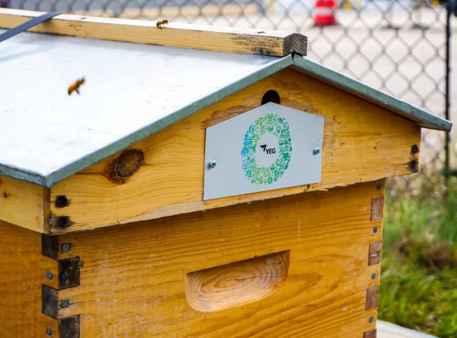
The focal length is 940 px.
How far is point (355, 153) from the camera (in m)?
1.20
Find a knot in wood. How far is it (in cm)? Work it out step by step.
Pixel: (128, 163)
Edges: (116, 174), (141, 151)
Size in the image = √((141 - 116)² + (174 - 151)²) = 34 px
Physical size ≈ 3.6 cm
Depth = focal length × physical size / size in the image = 940 × 3.6 / 34 = 99.5 cm
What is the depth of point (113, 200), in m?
0.98
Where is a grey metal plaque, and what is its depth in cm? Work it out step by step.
Pixel: (263, 151)
Edges: (205, 168), (323, 134)
Size in the image = √((323 - 205)² + (168 - 134)²) = 123 px
Physical size ≈ 14.4 cm
Depth = focal length × physical size / size in the image = 940 × 14.4 / 123 = 110.0 cm
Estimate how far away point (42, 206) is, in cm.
94.1
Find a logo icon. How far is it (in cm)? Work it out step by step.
Pixel: (276, 161)
Edges: (259, 183), (274, 114)
Size in the image = √((274 - 259)² + (183 - 114)²) = 71 px
Physical size ≈ 8.4 cm
Depth = focal length × physical size / size in the image = 940 × 8.4 / 71 = 111.2 cm
